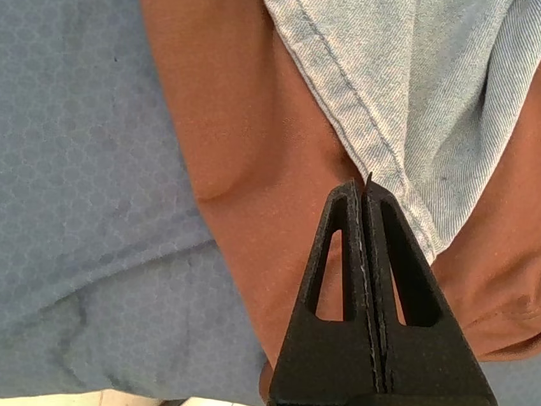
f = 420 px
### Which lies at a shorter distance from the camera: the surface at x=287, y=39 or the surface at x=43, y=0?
The surface at x=287, y=39.

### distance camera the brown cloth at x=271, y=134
19.8 centimetres.

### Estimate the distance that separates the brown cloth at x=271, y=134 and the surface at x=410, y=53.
7.1 centimetres.

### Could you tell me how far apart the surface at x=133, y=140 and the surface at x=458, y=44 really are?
16.1 centimetres.

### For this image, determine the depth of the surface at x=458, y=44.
17.5 centimetres.

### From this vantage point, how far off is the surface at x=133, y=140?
21.8 centimetres.

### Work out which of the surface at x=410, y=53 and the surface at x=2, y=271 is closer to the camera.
The surface at x=410, y=53.

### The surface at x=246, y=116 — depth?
20.4 centimetres.

